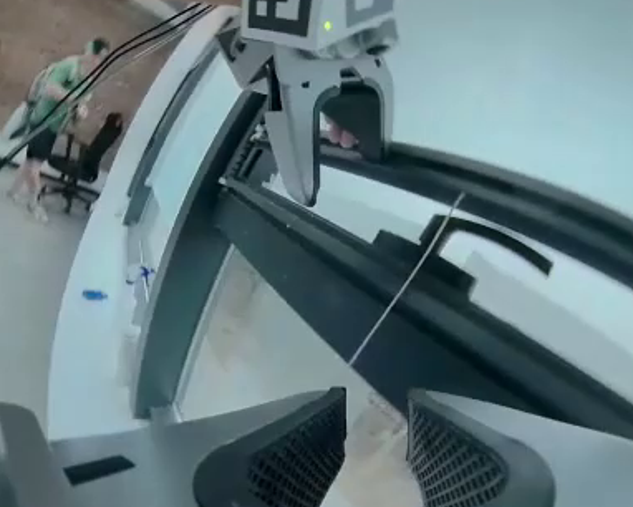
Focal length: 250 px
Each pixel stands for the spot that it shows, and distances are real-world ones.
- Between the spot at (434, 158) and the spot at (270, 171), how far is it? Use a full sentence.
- The distance separating the spot at (270, 171) and the spot at (434, 158) is roughly 37 cm.
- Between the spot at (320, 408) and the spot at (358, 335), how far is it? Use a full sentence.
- The distance separating the spot at (358, 335) and the spot at (320, 408) is roughly 13 cm.
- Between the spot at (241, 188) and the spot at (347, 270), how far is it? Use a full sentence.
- The distance separating the spot at (347, 270) and the spot at (241, 188) is roughly 28 cm.
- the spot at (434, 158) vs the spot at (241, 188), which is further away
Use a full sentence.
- Out of the spot at (434, 158) and the spot at (241, 188), the one further from the camera is the spot at (241, 188).
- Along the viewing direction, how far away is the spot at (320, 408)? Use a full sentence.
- From the lens, the spot at (320, 408) is about 9 cm away.
